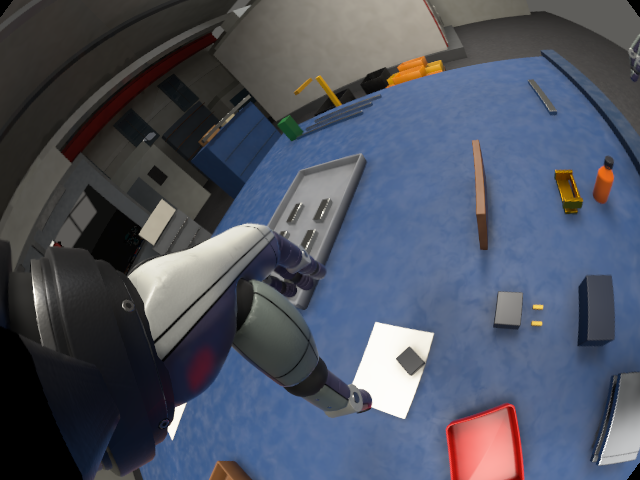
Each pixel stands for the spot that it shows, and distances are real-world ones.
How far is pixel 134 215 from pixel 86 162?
1.16m

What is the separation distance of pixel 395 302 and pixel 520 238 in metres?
0.31

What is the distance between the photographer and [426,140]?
2.313 feet

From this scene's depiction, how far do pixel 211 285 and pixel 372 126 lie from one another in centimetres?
110.1

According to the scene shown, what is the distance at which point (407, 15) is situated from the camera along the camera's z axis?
2.52 m

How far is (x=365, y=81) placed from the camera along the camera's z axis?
12.321 feet

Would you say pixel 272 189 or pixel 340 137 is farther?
pixel 272 189

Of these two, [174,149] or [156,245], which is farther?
[174,149]

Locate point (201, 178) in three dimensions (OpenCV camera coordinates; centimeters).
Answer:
(-481.4, -249.9, 849.1)

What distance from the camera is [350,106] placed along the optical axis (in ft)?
4.16

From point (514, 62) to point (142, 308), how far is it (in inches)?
57.82

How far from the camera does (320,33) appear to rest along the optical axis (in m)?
3.40

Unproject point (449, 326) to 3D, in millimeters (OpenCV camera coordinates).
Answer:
(241, 161, 372)

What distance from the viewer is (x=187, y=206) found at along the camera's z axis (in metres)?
6.02

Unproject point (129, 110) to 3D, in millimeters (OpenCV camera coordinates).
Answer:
(-7176, -4878, 5810)

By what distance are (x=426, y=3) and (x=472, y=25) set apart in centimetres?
361.9

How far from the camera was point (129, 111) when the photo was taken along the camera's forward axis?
19.090ft

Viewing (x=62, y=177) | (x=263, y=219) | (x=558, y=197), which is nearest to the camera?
(x=558, y=197)

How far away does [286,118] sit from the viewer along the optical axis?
140.8cm

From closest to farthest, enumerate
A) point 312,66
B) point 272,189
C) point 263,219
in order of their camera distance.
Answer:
point 263,219 < point 272,189 < point 312,66

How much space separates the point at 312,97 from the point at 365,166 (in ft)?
17.17

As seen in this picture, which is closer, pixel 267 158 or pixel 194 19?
pixel 267 158

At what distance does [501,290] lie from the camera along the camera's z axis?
34.0cm
